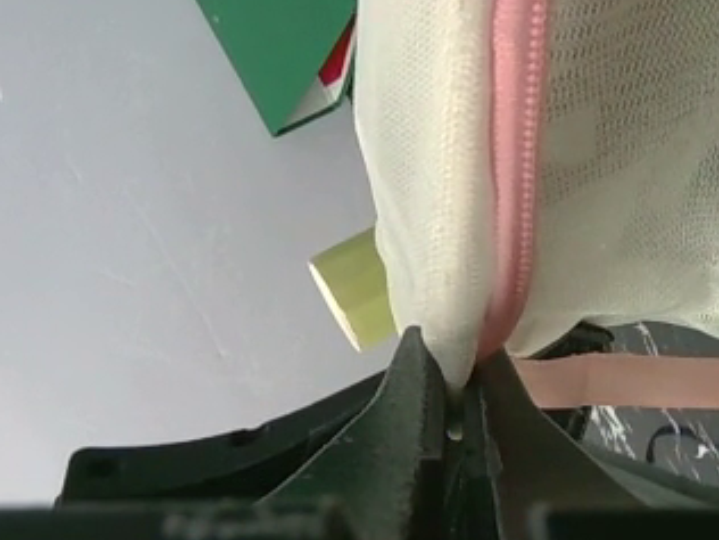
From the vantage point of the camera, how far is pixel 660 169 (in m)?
0.139

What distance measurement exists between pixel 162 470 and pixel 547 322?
0.103 meters

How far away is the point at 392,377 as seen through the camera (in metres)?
0.122

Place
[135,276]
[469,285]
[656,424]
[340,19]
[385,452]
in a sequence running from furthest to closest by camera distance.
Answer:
[135,276] → [340,19] → [656,424] → [469,285] → [385,452]

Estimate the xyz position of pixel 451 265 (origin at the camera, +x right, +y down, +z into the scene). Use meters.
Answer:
(0.012, -0.001, 0.119)

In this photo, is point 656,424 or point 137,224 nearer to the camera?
point 656,424

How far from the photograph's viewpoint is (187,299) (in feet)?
2.764

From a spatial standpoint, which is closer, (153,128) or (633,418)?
(633,418)

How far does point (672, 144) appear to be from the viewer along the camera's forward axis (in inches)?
5.35

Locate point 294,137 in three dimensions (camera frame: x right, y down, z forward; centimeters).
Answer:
(-6.0, -12.6, 85.7)

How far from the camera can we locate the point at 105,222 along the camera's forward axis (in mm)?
837

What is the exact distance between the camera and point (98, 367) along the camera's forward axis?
83.2 centimetres

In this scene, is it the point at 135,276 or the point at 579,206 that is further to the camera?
the point at 135,276

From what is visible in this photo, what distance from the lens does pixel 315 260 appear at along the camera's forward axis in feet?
2.258

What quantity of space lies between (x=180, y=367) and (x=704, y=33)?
0.755 metres

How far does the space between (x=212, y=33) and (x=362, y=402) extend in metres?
0.709

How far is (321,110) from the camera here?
2.780ft

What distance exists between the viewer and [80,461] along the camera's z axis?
0.695 ft

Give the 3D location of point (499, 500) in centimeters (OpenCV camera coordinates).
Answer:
(1.2, 2.0, 7.9)

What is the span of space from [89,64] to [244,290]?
24.9cm

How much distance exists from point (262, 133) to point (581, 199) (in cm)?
73.7

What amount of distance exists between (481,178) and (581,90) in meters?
0.026

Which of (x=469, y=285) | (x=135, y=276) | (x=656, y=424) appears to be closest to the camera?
(x=469, y=285)
